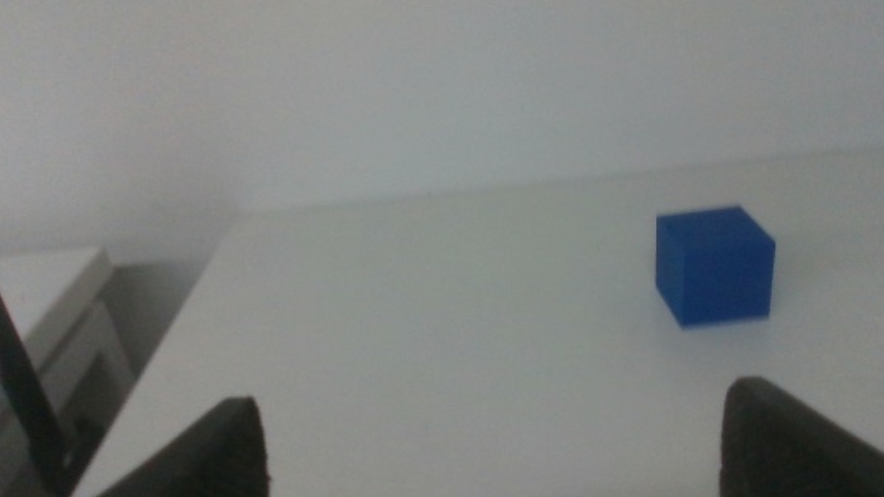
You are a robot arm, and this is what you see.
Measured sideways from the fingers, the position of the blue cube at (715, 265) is 13.0 centimetres to the right.
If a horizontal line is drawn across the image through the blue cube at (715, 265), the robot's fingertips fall below it.
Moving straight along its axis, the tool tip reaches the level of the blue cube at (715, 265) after 29.0 centimetres.
